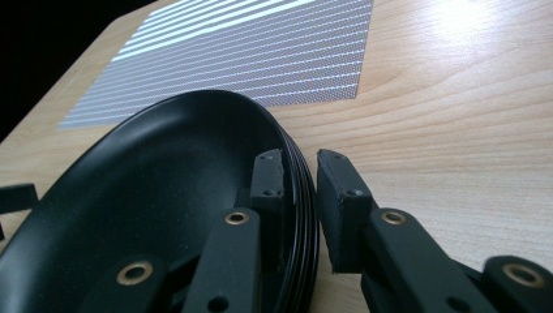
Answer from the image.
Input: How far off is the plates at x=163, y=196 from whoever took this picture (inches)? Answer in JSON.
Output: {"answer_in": 7.7}
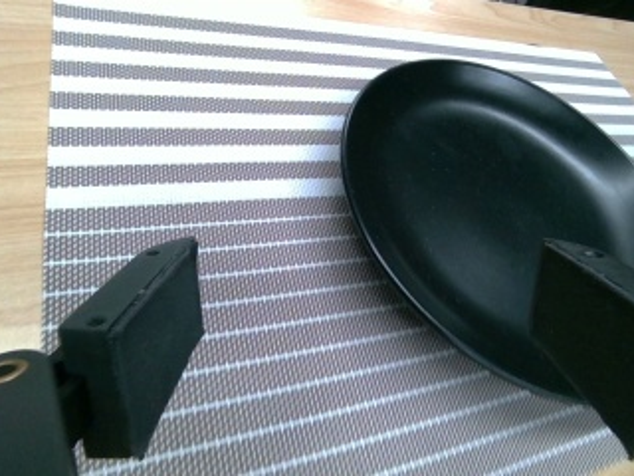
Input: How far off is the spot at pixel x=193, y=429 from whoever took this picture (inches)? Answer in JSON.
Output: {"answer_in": 6.0}
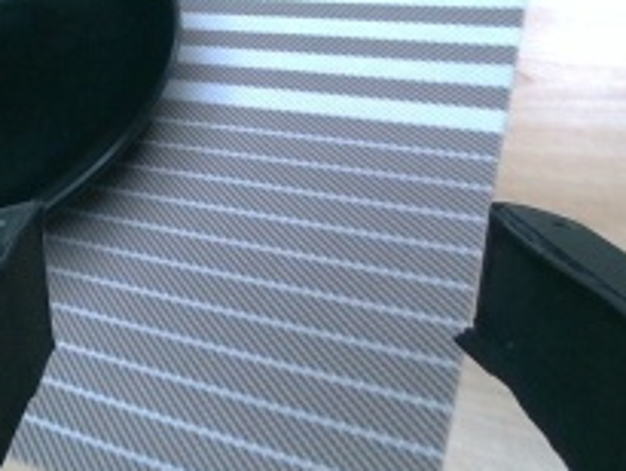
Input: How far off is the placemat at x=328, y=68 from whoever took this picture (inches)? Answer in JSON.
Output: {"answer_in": 10.7}
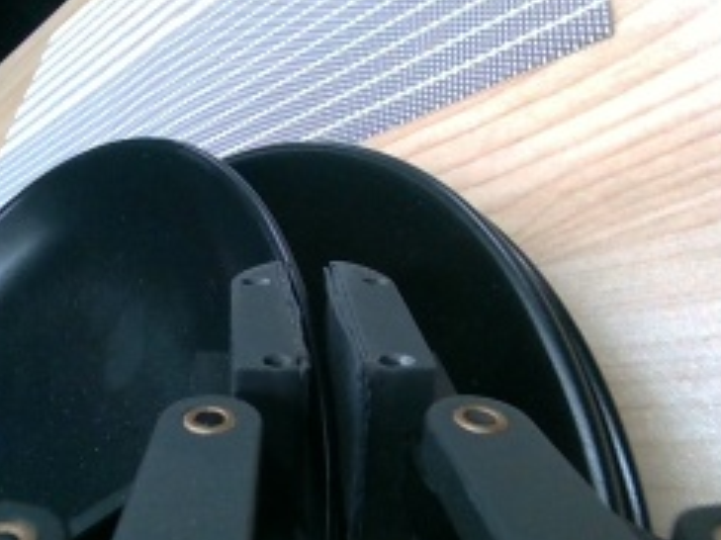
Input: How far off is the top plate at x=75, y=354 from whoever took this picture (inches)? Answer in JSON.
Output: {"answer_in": 6.7}
